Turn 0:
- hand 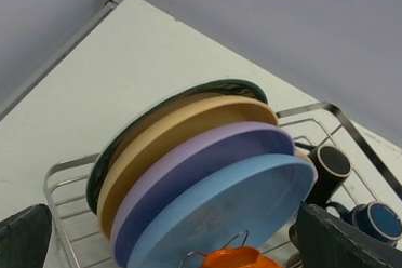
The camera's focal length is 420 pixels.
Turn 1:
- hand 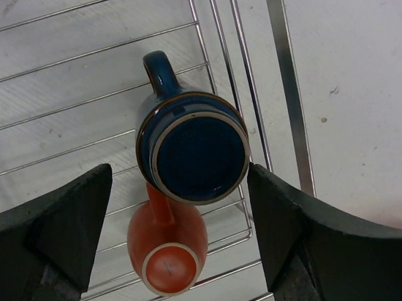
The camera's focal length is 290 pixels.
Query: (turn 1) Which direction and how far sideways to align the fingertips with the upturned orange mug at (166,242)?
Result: 0.9 centimeters to the left
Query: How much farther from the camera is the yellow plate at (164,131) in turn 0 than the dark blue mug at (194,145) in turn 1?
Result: 17.7 centimeters
